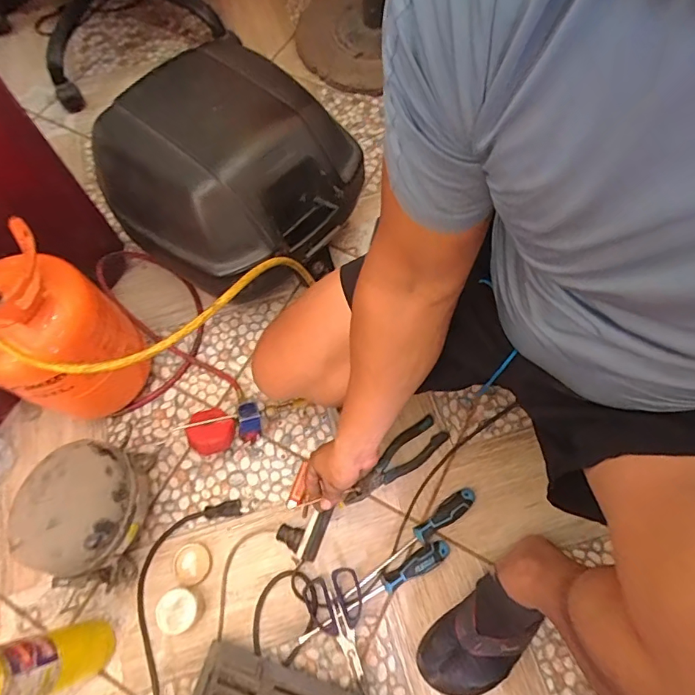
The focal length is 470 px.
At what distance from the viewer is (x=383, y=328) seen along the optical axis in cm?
44.7

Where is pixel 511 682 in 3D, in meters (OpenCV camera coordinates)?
(0.231, 0.472, 0.656)

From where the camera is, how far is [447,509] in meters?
0.724

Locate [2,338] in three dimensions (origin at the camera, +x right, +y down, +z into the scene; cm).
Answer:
(-42.2, -1.2, 56.9)

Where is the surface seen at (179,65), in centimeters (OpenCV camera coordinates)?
(-26.3, -44.3, 73.0)

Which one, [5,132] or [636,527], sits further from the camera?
[5,132]

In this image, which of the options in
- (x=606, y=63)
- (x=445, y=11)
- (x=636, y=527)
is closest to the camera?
(x=606, y=63)

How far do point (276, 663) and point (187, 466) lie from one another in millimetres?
322

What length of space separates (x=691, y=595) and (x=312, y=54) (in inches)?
50.99

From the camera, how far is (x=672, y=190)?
0.693 ft

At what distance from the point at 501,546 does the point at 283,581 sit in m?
0.340

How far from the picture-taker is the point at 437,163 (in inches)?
11.36

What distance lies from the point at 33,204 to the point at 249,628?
712mm

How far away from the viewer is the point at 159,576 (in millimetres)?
708

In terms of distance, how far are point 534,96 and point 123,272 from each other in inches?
34.64

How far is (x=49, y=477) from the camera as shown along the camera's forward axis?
613 millimetres

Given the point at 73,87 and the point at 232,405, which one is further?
the point at 73,87

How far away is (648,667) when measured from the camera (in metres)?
0.328

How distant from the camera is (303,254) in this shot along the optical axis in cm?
76.6

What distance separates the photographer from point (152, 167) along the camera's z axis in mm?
699

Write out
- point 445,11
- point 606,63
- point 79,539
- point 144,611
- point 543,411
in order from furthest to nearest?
point 144,611
point 79,539
point 543,411
point 445,11
point 606,63

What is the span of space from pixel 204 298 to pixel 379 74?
72.8cm

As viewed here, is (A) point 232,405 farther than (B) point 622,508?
Yes
